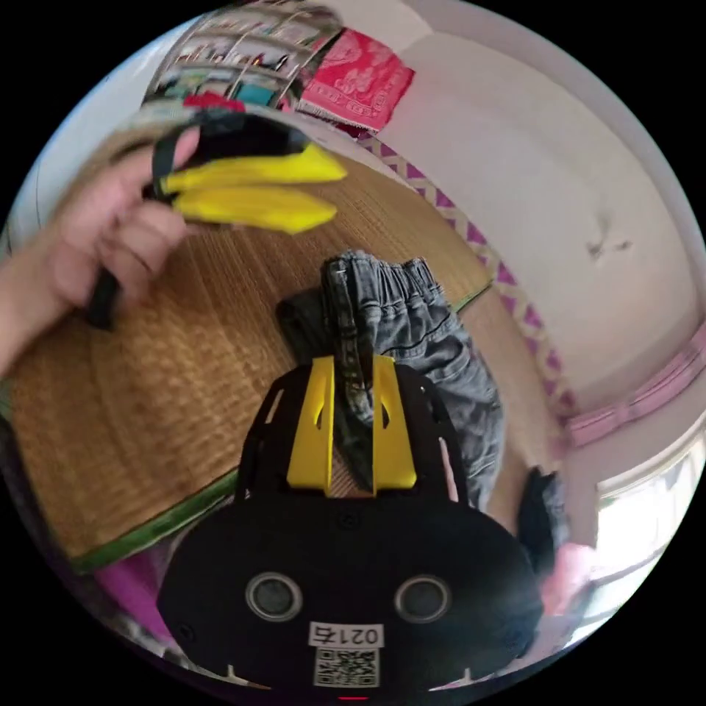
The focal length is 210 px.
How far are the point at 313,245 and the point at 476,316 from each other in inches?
44.08

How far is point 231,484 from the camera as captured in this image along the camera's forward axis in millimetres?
265

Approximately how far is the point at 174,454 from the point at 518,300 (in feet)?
9.039

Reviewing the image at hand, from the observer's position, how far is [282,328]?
0.421 meters

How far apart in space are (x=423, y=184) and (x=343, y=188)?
186.2 centimetres

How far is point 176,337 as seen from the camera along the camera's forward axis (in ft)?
0.956

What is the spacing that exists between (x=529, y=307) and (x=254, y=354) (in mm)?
2602

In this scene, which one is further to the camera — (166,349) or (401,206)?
(401,206)

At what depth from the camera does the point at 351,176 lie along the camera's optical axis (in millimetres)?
1061

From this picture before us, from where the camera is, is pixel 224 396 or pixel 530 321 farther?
pixel 530 321

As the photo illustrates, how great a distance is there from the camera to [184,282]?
1.063ft

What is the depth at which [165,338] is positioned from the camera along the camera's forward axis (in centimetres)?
27.8

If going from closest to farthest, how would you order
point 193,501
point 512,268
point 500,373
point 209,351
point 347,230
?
point 193,501 → point 209,351 → point 347,230 → point 500,373 → point 512,268

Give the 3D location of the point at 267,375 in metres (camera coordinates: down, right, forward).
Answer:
(0.022, -0.163, 0.375)

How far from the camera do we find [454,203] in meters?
1.844

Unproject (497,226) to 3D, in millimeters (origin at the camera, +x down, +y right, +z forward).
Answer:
(-1485, 1547, 1671)

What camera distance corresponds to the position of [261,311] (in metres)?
0.408

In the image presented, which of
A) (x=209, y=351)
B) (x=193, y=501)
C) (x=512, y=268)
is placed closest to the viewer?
(x=193, y=501)

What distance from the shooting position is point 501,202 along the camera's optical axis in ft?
4.962

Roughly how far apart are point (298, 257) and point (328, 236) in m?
0.188

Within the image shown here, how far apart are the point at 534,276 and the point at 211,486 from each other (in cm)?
277.3

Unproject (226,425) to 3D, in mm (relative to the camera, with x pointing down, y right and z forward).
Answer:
(102, -212, 304)

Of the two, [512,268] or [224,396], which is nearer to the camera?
[224,396]
